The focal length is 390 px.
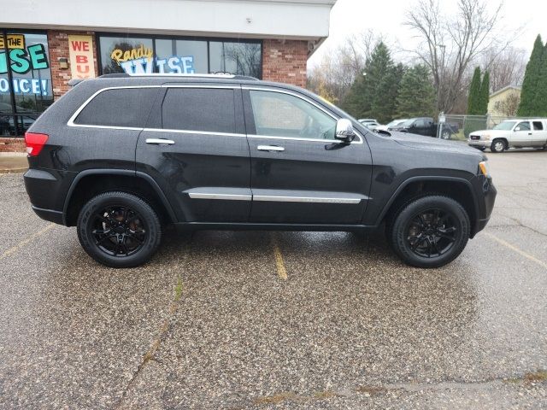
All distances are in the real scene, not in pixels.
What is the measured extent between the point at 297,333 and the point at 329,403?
2.29 feet

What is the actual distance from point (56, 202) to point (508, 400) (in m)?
3.87

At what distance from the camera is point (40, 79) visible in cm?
1114

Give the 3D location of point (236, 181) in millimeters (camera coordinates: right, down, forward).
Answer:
(-356, -225, 3734)

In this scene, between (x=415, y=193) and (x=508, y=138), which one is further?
(x=508, y=138)

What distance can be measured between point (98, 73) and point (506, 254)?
11.0 m

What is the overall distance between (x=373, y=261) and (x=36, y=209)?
136 inches

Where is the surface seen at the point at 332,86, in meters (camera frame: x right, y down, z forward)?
(10.00, -20.22, 66.56)

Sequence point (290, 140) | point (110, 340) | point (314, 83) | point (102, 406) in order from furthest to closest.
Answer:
point (314, 83) → point (290, 140) → point (110, 340) → point (102, 406)

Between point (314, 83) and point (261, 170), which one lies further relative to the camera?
point (314, 83)

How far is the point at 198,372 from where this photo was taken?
7.84 feet

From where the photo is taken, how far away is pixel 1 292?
11.0ft

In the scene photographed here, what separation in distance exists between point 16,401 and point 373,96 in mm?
50041

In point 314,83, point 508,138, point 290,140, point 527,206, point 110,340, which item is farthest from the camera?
point 314,83

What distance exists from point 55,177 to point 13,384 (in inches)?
78.2

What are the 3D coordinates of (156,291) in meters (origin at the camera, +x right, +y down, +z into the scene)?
(-1.03, 0.76, 3.43)

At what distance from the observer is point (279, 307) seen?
3197 millimetres

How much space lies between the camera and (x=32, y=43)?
35.8 feet

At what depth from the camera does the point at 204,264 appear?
404cm

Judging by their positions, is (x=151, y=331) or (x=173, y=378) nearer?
(x=173, y=378)

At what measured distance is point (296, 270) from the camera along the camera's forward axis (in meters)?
3.93

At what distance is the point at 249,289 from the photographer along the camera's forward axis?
3500mm

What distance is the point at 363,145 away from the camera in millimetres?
3777
